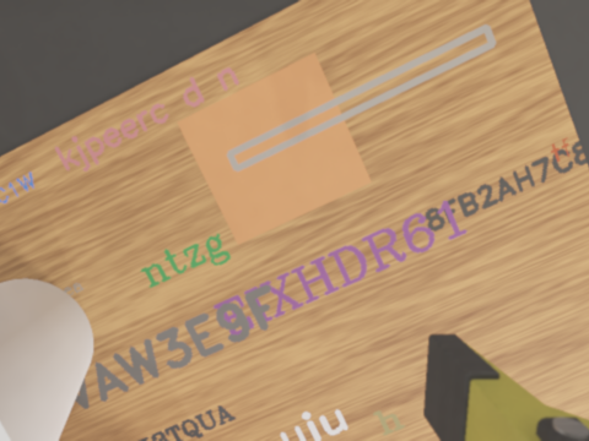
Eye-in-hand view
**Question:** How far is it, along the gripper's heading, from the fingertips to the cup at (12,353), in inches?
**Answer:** 1.3 in

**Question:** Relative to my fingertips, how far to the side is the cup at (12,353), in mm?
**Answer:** Left: 65 mm

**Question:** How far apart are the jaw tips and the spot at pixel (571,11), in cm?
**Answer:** 20.8 cm

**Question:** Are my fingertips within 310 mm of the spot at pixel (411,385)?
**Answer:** Yep

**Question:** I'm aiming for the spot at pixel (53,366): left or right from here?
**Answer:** Left

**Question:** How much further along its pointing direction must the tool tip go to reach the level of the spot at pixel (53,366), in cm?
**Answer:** 4.9 cm

